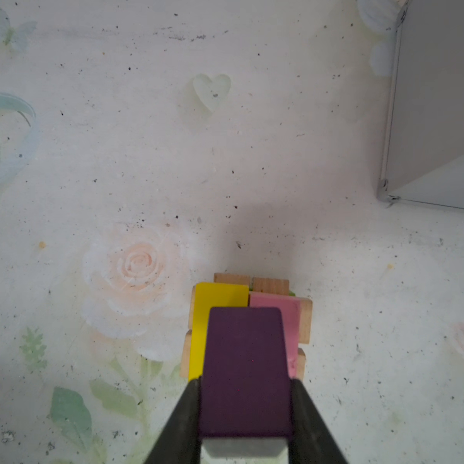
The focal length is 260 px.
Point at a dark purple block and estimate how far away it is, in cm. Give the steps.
Pixel: (245, 382)
Opposite edges: (203, 372), (287, 373)
Span in pixels = sqrt((287 - 203)**2 + (373 - 372)**2) = 84 px
Actual span ~ 2.9 cm
Depth = focal length * actual span / span in pixels = 260 * 2.9 / 84 = 9.0 cm
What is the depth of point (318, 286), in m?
0.217
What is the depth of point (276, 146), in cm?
22.5
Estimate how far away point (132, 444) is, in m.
0.213
